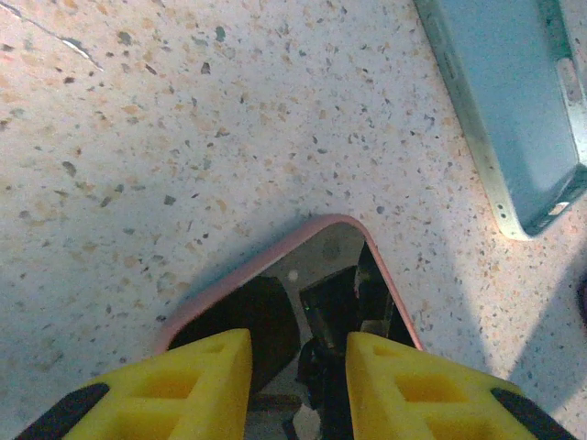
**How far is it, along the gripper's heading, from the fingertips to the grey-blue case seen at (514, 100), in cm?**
10.3

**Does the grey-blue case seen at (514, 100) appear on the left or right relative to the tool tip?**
right

